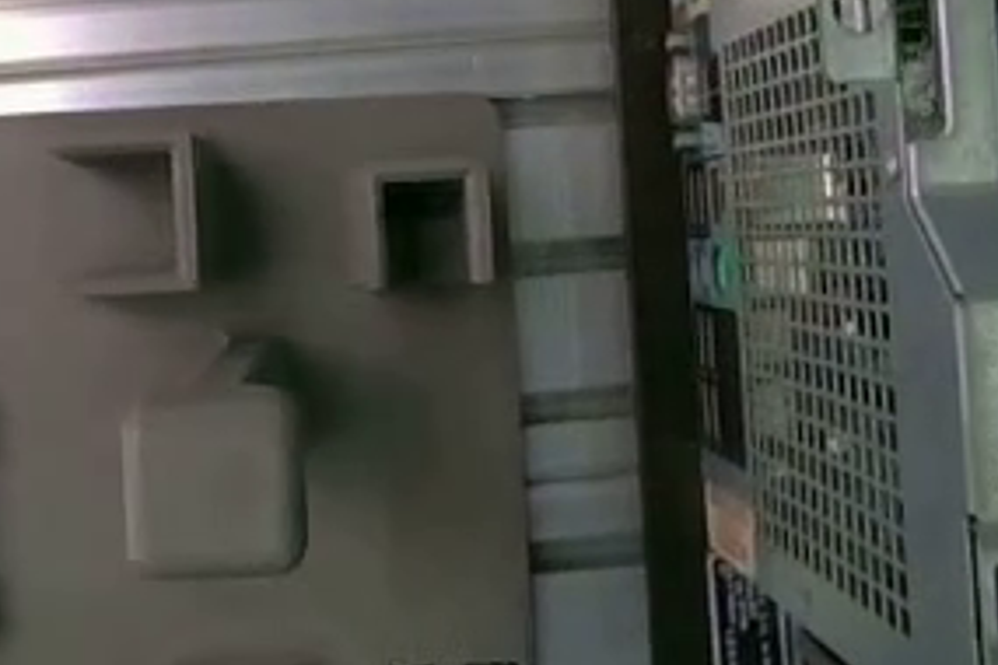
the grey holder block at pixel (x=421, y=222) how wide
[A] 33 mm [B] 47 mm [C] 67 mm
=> [A] 33 mm
